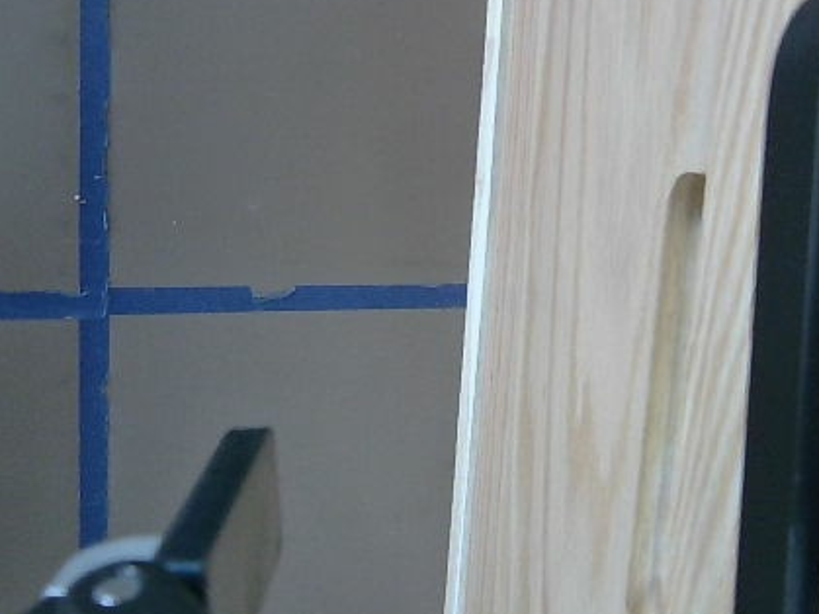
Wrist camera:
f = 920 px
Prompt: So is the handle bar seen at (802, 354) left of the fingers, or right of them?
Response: Right.

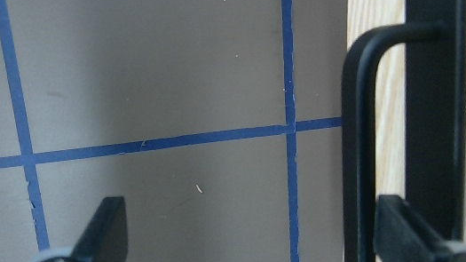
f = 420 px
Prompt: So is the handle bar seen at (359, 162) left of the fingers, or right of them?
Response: Right.

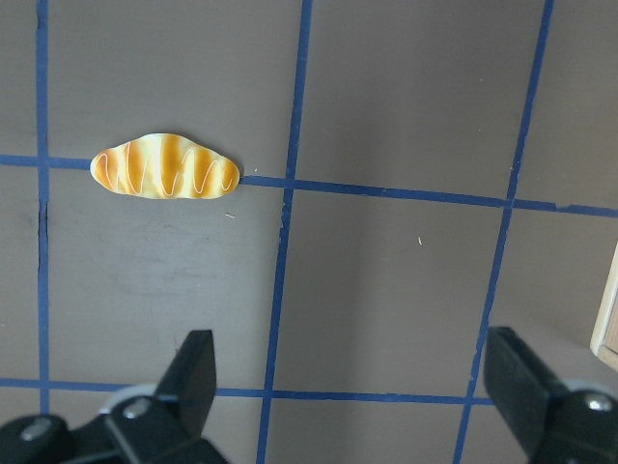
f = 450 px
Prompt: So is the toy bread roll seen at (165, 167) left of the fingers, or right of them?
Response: Left.

